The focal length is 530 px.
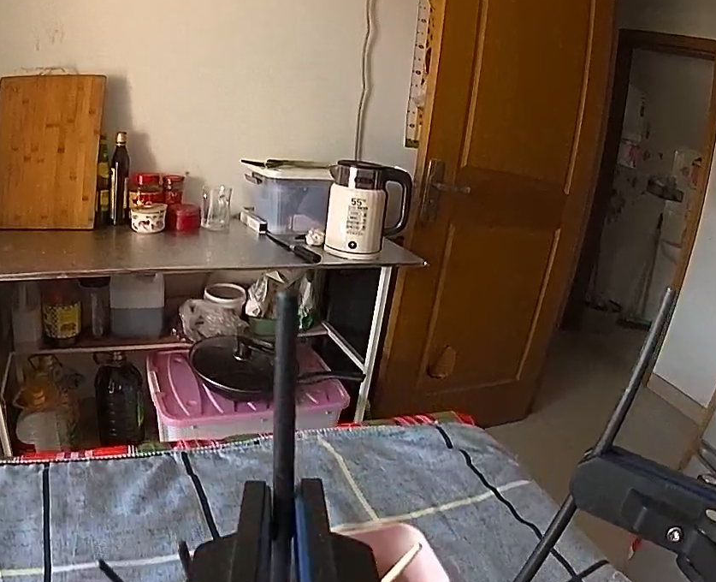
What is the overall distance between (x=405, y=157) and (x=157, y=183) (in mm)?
859

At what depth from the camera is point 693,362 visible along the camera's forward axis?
248.9 centimetres

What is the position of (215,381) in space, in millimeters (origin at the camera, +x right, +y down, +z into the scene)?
(-365, 229, 1301)

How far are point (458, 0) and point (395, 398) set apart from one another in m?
1.265

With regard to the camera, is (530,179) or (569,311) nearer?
(530,179)

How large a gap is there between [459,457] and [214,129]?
4.059 ft

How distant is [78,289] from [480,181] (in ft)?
4.025

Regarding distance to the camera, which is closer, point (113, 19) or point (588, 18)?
point (113, 19)

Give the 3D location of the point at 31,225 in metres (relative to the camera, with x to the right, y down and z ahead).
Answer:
(-0.889, -0.208, 1.249)

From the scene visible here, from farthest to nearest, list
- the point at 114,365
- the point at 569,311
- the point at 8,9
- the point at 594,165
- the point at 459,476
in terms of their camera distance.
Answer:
the point at 569,311 > the point at 594,165 > the point at 114,365 > the point at 8,9 > the point at 459,476

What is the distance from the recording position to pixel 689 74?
8.491 ft

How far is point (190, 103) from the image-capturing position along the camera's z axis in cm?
143.5

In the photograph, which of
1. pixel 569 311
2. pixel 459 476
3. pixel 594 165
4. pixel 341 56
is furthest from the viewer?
pixel 569 311

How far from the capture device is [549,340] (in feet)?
6.685

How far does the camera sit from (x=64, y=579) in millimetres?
349

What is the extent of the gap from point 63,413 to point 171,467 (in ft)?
3.480

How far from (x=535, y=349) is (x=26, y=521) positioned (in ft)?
6.282

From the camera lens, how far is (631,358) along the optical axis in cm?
315.2

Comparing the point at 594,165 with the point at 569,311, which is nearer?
the point at 594,165

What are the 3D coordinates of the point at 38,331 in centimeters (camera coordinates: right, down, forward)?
(-89.1, 9.5, 127.9)

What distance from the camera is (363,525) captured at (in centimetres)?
50.5

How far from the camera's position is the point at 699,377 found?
245.1cm

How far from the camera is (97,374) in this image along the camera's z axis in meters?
1.487
